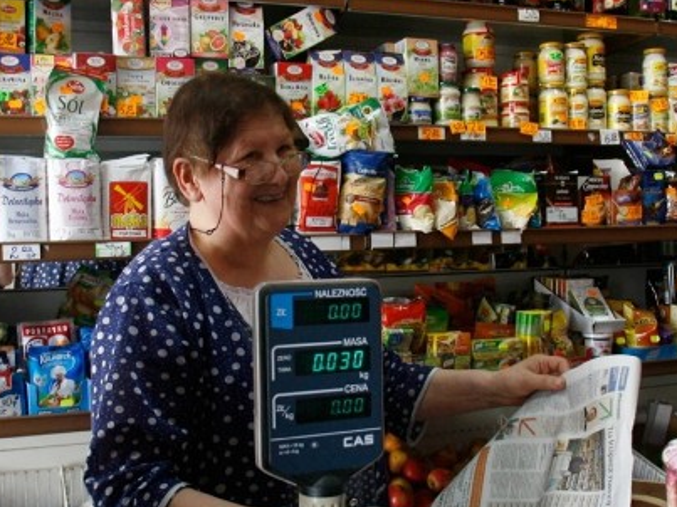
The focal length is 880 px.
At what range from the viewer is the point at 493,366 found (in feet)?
10.2

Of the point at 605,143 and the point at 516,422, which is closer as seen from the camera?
the point at 516,422

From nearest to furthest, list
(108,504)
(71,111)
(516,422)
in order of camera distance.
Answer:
1. (108,504)
2. (516,422)
3. (71,111)

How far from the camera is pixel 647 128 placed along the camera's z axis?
11.0ft

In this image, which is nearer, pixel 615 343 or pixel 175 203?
pixel 175 203

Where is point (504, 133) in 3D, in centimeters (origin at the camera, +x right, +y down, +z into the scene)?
(58, -42, 312)

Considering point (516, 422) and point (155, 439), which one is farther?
point (516, 422)

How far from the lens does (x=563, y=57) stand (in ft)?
10.7

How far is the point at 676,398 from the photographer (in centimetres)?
384

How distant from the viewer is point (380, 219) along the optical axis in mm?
2878

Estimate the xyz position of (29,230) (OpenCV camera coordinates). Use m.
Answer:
(-0.89, -0.07, 2.47)

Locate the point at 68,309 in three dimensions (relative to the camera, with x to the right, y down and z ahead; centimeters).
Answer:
(-87, 18, 278)

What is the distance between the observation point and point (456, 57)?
3.12 metres

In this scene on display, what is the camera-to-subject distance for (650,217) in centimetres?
335

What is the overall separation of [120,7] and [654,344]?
226 cm

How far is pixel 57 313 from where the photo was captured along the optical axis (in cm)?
293

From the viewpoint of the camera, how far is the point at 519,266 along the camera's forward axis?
361cm

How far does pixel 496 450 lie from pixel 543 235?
1.58m

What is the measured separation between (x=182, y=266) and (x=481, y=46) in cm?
187

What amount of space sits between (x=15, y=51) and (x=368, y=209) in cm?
117

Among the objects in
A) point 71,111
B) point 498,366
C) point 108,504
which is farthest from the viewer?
point 498,366

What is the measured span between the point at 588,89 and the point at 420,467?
60.7 inches

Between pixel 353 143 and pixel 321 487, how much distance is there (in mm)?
2027
